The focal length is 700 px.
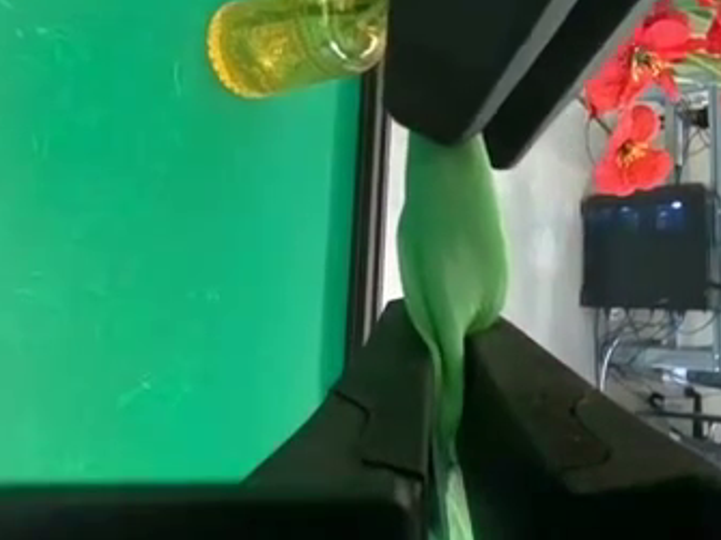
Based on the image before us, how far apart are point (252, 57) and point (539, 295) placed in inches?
113.24

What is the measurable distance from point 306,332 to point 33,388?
19.4cm

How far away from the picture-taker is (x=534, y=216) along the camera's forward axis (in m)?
3.117

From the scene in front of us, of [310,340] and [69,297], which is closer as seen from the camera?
[69,297]

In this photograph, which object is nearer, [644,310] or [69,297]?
[69,297]

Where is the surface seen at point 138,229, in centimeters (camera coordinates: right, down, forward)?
(-12.7, -2.4, 39.5)

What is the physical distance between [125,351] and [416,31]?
338 millimetres

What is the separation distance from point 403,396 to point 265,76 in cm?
38.1

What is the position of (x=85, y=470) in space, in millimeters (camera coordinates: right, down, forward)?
(-146, 105, 374)

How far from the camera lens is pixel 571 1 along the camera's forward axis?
0.084 meters

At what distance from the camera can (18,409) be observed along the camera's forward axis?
34.7 cm

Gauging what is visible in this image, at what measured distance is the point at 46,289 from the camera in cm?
35.6

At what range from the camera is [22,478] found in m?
0.349

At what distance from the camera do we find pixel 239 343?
453mm

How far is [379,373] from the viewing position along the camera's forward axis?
80 millimetres

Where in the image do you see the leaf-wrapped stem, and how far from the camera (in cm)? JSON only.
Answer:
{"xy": [448, 259], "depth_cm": 10.4}

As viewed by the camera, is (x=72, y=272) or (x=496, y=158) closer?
(x=496, y=158)

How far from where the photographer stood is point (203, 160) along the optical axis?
42.8 cm

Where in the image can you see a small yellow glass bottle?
[295, 33]
